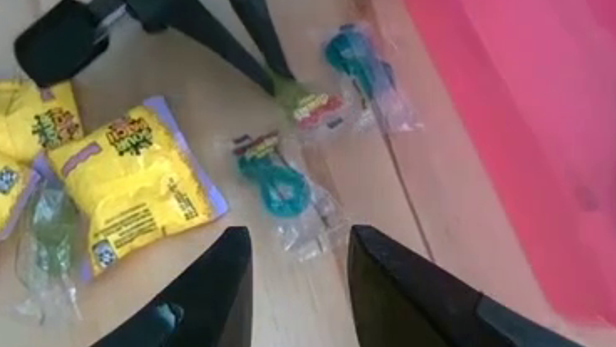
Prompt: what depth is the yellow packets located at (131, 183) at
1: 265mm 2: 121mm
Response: 1

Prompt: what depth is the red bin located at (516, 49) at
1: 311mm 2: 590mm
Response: 1

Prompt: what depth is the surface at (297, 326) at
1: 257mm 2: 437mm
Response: 1

